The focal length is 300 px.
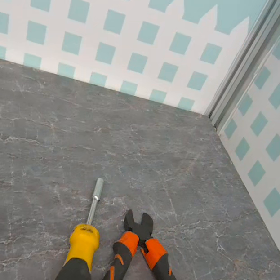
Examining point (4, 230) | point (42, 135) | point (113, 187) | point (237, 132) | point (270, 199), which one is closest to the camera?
point (4, 230)

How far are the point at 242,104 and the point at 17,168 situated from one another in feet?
1.442

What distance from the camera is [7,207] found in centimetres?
27.1

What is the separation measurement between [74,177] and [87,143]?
7.0cm

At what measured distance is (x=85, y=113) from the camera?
0.452 meters

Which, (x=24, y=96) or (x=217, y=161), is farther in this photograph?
(x=217, y=161)

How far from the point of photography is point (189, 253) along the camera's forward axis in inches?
12.48

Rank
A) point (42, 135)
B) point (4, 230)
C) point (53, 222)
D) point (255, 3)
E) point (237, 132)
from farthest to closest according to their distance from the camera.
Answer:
point (237, 132)
point (255, 3)
point (42, 135)
point (53, 222)
point (4, 230)

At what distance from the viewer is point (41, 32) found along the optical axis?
52.1 centimetres

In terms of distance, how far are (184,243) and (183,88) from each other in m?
0.352

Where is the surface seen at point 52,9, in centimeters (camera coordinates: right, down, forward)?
(-14.7, -19.6, 50.7)

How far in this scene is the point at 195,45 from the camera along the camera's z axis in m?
0.579

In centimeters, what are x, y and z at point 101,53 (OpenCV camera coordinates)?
(-7.2, -14.1, 55.7)

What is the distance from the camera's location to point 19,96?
42.3cm

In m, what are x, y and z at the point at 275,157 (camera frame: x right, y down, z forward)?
(0.206, 0.029, 0.503)

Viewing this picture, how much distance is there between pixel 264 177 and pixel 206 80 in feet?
0.679

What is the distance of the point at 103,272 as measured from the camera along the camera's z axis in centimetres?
25.7

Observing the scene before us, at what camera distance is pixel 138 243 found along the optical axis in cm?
28.0

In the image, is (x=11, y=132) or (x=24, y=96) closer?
(x=11, y=132)

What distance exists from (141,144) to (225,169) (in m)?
0.138

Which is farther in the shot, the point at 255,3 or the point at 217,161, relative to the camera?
the point at 255,3

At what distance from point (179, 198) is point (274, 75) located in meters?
0.281

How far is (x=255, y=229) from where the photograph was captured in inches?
15.67
